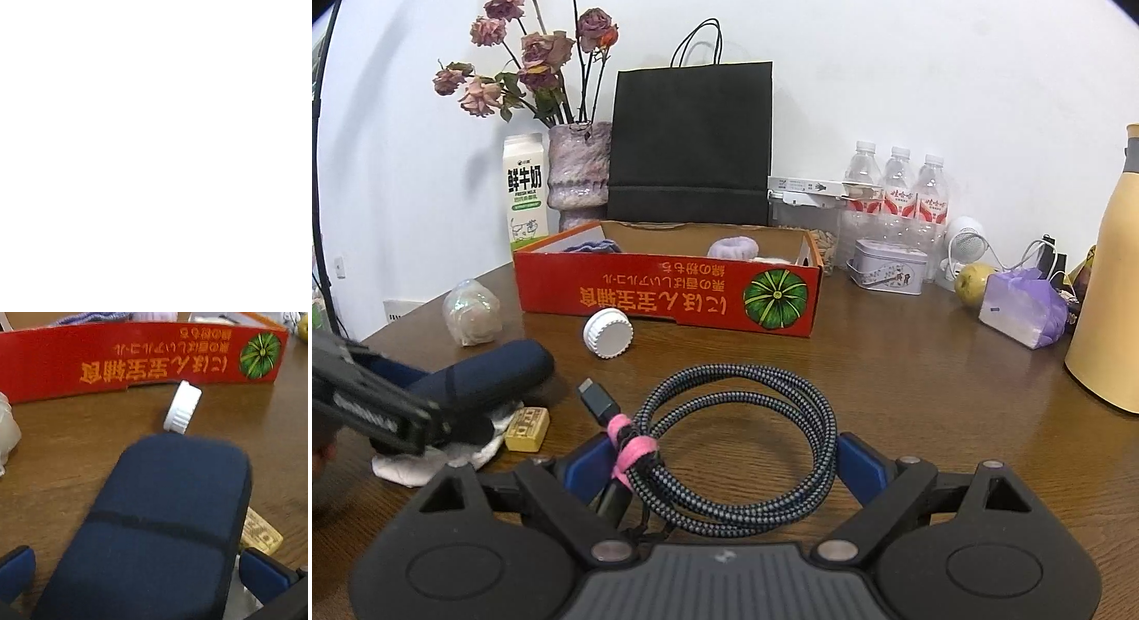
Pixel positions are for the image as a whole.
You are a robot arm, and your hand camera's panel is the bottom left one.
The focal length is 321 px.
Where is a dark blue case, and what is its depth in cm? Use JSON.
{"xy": [161, 525], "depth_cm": 13.6}
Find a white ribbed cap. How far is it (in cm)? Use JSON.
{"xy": [182, 407], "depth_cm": 22.8}
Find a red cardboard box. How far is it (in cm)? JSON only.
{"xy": [131, 360], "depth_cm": 28.2}
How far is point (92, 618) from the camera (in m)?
0.108
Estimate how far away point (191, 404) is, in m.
0.228
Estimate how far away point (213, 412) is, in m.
0.285
